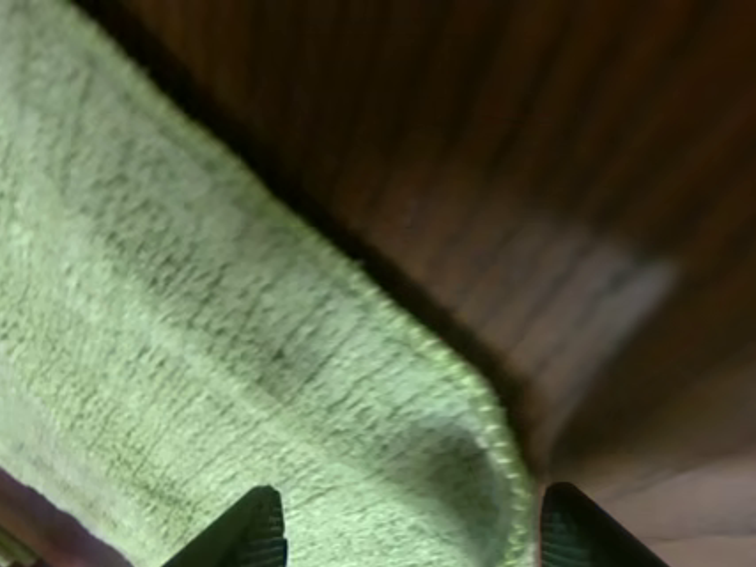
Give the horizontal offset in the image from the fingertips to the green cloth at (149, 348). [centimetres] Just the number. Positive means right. -5.4
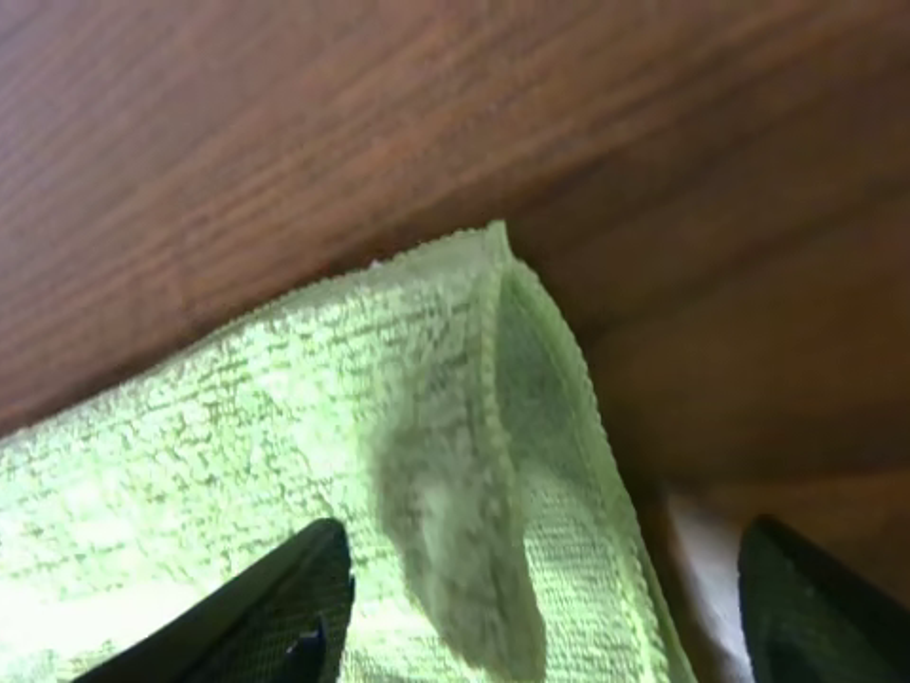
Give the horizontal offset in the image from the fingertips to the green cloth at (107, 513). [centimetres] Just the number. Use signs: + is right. -9.7
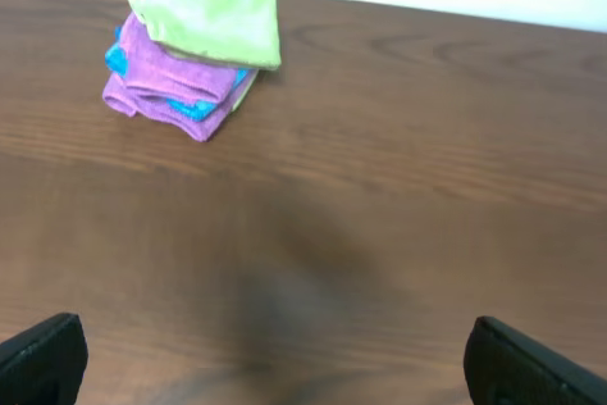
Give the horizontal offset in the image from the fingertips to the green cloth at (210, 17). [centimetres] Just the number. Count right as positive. -5.9
